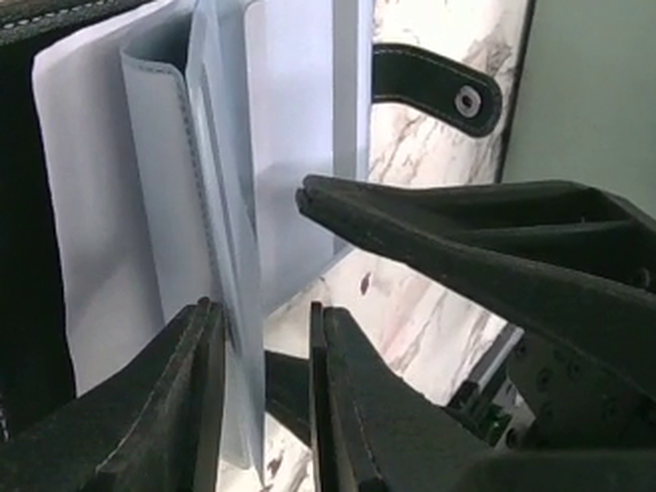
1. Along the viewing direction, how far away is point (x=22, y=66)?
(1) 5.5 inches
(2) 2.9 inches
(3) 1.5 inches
1
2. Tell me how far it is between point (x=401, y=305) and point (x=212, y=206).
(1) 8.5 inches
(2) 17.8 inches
1
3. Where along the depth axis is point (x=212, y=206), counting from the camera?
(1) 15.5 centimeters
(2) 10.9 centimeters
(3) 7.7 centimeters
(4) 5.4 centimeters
1
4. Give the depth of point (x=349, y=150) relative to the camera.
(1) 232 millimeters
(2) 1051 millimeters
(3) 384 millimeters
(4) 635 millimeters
1
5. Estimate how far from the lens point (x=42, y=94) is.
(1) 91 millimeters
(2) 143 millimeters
2
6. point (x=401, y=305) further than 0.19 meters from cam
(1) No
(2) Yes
2
